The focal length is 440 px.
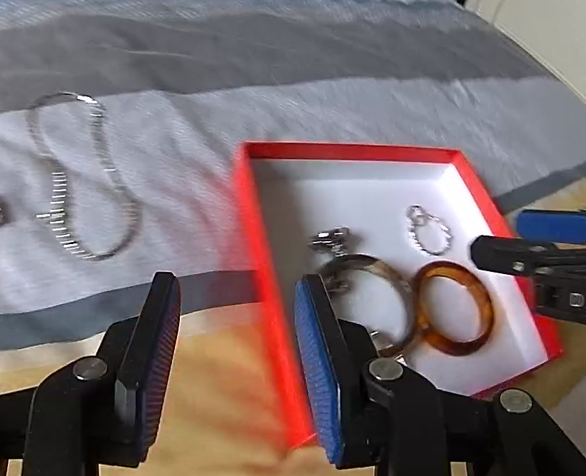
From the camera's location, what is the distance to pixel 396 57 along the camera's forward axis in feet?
1.742

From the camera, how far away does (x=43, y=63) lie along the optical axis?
339 millimetres

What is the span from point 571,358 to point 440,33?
0.550m

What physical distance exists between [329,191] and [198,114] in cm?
12.7

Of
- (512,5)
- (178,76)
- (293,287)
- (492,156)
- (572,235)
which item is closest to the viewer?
(572,235)

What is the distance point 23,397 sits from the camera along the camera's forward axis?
7.1cm

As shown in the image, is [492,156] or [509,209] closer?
[509,209]

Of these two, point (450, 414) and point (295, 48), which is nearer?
point (450, 414)

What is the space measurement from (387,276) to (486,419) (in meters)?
0.227

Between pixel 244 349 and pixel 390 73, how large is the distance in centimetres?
38.8

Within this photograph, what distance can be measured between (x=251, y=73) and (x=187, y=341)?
0.937 feet

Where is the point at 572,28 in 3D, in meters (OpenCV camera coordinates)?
(0.952, -0.630, 1.119)

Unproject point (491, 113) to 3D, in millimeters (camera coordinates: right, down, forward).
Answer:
(260, -149, 511)

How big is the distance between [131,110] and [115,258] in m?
0.145

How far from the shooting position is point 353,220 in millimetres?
339

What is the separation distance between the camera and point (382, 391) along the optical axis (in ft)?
0.258

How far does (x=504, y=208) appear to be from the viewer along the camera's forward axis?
400 mm

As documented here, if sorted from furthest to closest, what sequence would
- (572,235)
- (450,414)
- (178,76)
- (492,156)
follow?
(492,156)
(178,76)
(572,235)
(450,414)

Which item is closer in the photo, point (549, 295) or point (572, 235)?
point (549, 295)

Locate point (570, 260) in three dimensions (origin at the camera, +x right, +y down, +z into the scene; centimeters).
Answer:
(12.3, 1.4, 16.7)

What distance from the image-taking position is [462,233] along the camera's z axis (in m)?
0.366

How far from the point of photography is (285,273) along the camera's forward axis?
0.292 metres

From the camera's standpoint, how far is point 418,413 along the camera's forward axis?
0.072m
